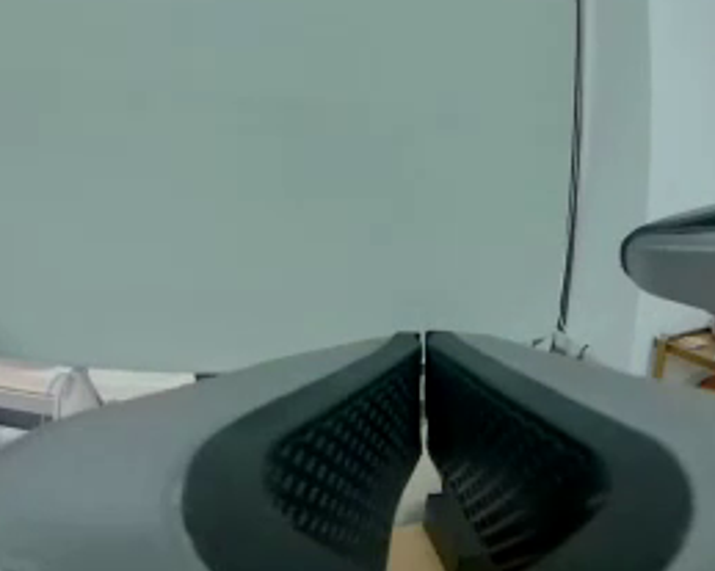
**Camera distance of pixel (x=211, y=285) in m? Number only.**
0.902

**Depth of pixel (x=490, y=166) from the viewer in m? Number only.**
1.000

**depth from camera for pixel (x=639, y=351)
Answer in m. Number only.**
0.983

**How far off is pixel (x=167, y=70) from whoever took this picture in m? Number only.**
0.743

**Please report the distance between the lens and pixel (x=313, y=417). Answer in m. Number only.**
0.081

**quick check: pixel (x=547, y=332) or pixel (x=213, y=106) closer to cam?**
pixel (x=213, y=106)

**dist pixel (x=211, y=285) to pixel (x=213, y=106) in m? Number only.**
0.372

